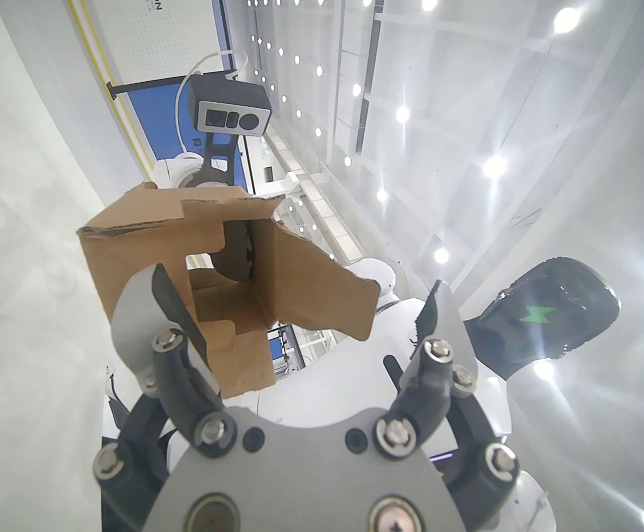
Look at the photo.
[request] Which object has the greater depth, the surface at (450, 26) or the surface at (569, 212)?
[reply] the surface at (450, 26)
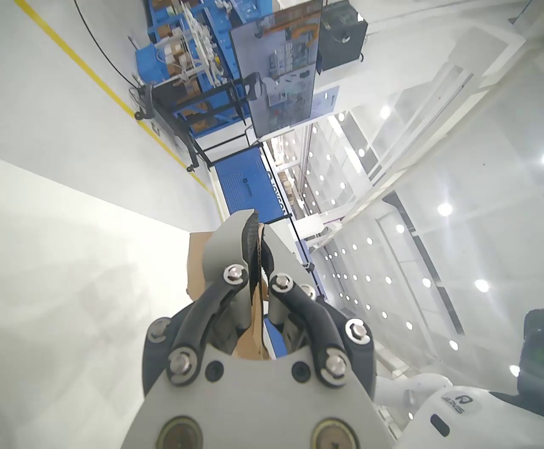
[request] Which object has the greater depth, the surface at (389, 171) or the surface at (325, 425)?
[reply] the surface at (389, 171)
